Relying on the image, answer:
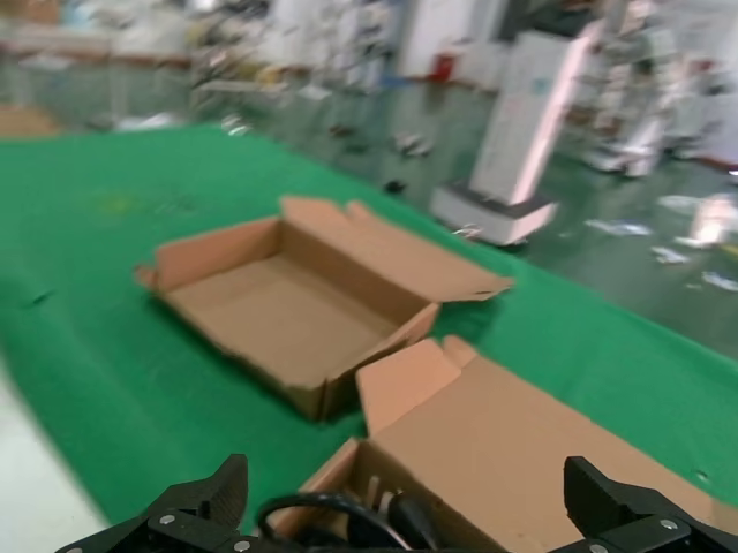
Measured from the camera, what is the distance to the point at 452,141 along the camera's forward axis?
4724mm

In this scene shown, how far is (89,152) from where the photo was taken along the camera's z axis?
2.524 feet

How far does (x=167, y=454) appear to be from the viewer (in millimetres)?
330

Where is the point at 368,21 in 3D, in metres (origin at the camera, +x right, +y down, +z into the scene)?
(-0.037, -3.107, 5.397)

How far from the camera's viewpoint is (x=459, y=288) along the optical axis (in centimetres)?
58.5

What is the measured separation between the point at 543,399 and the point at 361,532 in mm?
260

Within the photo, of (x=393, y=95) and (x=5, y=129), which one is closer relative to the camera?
(x=5, y=129)

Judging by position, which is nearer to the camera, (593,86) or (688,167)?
(593,86)

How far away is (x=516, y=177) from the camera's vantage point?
2453 mm

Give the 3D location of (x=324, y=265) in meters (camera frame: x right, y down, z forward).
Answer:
(-0.059, -0.017, 0.571)

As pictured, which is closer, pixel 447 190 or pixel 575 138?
pixel 447 190

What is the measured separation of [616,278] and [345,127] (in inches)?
109.55

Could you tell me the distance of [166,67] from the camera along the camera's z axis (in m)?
4.710

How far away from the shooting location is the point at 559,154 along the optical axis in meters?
5.293

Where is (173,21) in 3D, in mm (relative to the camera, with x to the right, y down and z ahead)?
(-2007, -2617, 4530)

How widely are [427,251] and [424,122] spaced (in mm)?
4857

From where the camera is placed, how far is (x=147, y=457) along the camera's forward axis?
0.325 metres

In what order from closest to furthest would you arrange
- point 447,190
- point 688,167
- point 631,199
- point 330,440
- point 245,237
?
point 330,440 → point 245,237 → point 447,190 → point 631,199 → point 688,167

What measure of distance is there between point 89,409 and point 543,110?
2400 millimetres

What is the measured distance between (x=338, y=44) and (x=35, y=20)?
3869 millimetres

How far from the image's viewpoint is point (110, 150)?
798 millimetres

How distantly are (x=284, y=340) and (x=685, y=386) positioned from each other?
0.486m

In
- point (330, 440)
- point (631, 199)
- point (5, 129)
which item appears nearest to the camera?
point (330, 440)
